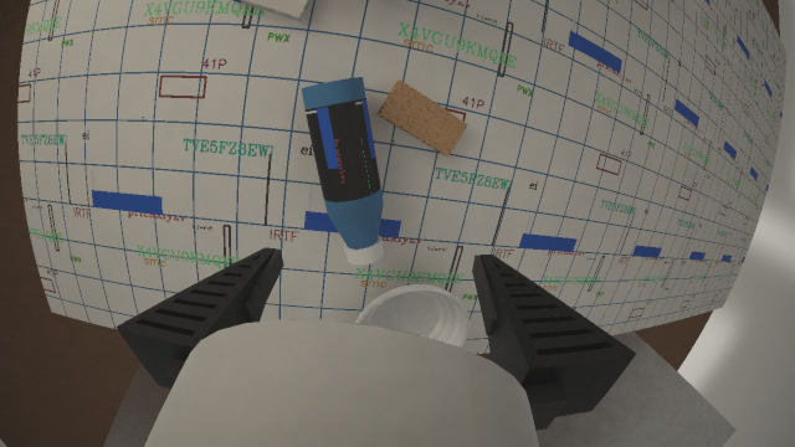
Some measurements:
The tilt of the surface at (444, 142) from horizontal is 0°.
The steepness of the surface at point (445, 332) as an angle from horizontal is 46°.
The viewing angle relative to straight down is 25°.
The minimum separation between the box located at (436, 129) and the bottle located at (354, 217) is 1.1 centimetres.
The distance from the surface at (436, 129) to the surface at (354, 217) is 9.6 centimetres.
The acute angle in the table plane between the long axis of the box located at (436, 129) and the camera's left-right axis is 31°.
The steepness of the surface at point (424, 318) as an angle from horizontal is 0°.
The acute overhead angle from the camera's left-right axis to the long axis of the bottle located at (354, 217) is 82°.
